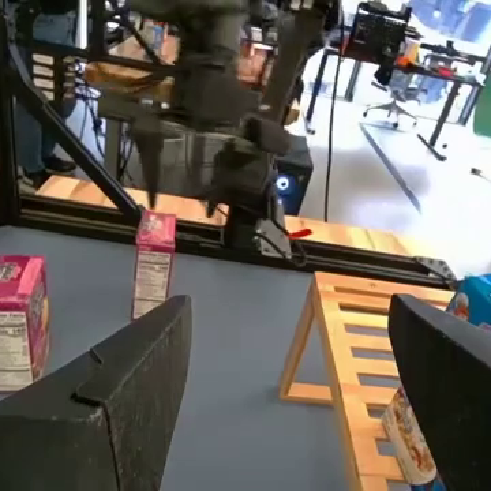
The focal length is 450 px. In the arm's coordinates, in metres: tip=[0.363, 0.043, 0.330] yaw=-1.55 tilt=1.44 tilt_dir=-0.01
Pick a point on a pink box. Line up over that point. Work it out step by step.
Pink box: pixel (14, 302)
Spot straight below the gripper: below the picture
Error right in the picture ≈ -0.188 m
Error up in the picture ≈ 0.224 m
Picture right, in the arm's axes = (cos(yaw), sin(yaw)) = (cos(-1.55), sin(-1.55)) = (0.021, -1.000)
Picture up, in the arm's axes = (-sin(yaw), cos(yaw)) = (1.000, 0.021)
Move = error right × picture right + error up × picture up = -0.188 × (0.021, -1.000) + 0.224 × (1.000, 0.021) = (0.220, 0.193) m
Target = tip + move = (0.363, 0.043) + (0.220, 0.193) = (0.583, 0.236) m
Length of the move = √(0.220² + 0.193²) = 0.293 m
Lined up before moving (within 0.02 m)? 0.293 ≥ 0.02, so no
